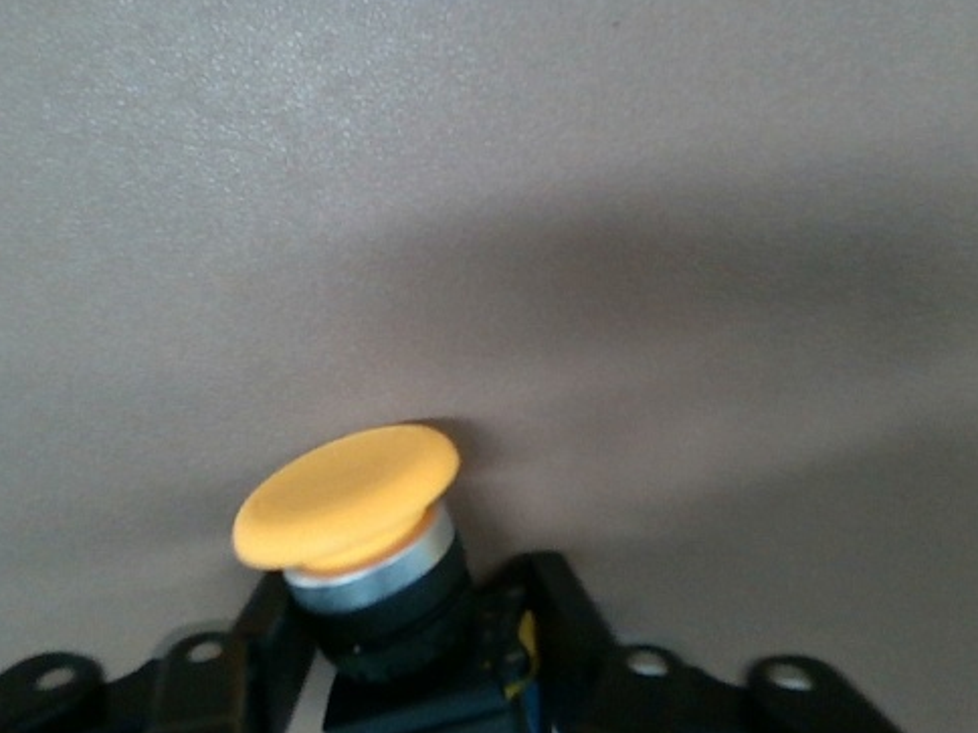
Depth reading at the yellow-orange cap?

12.7 cm

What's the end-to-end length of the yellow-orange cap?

4.0 cm

